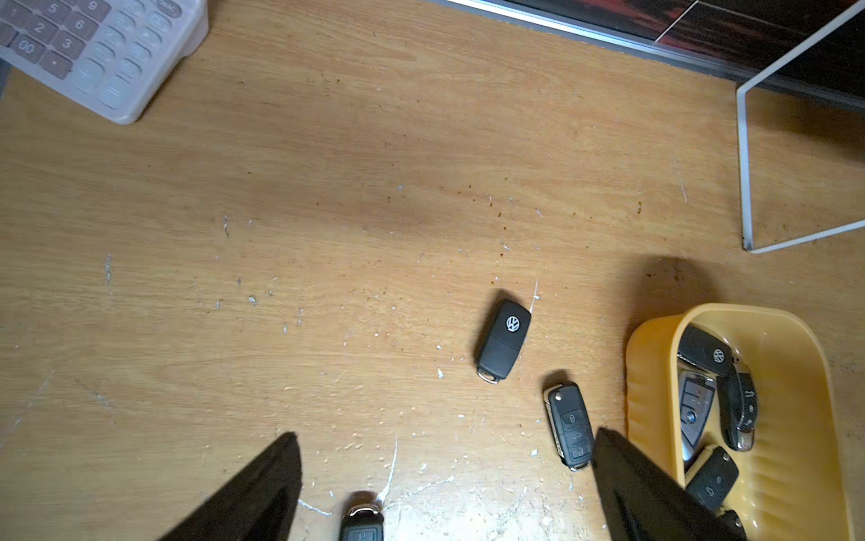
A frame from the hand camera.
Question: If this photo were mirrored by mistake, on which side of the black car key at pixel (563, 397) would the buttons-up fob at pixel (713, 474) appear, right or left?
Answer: left

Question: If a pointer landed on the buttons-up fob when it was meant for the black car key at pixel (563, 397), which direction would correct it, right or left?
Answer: left

